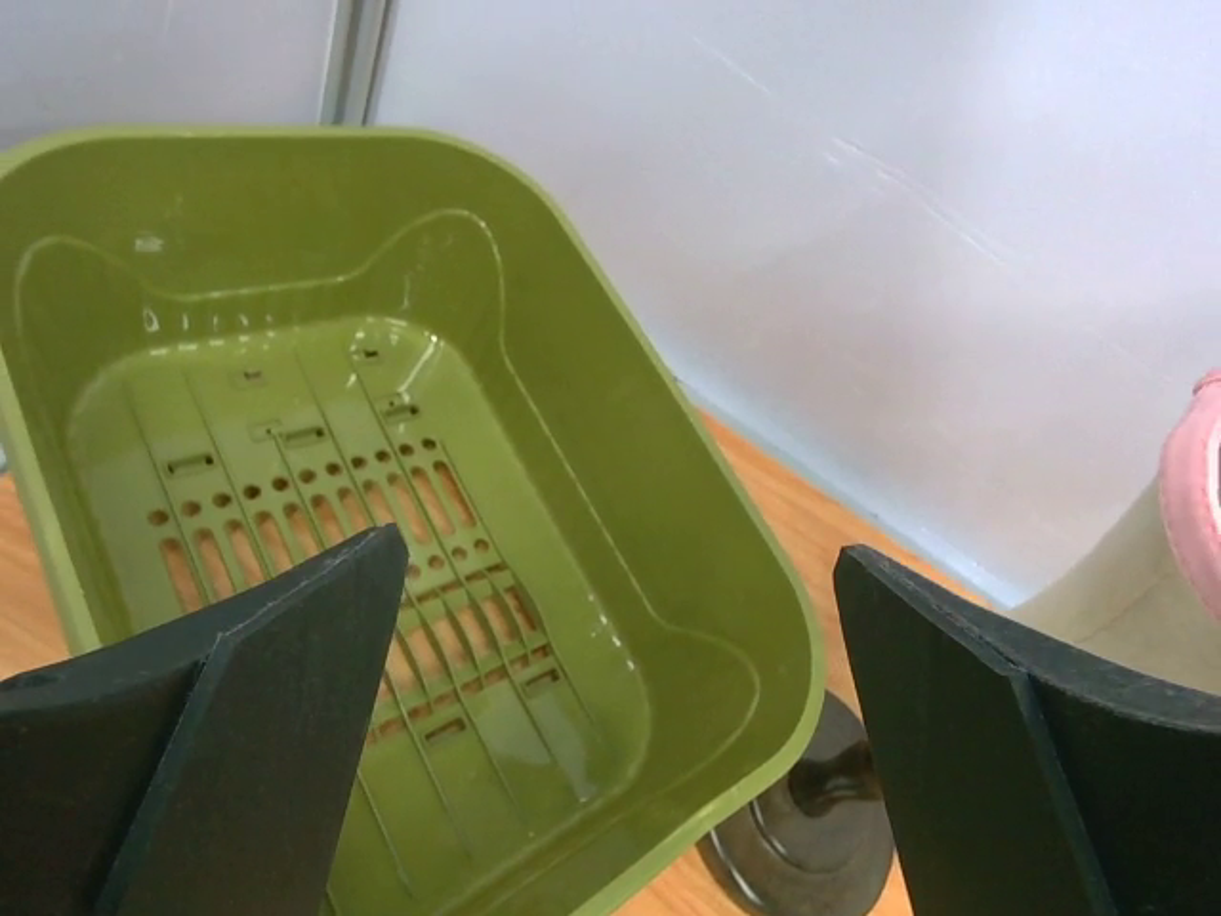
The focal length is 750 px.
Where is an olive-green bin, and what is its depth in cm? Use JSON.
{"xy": [281, 342], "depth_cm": 48.5}
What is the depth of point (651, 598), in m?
0.443
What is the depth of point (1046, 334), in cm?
52.5
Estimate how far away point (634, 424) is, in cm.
42.6
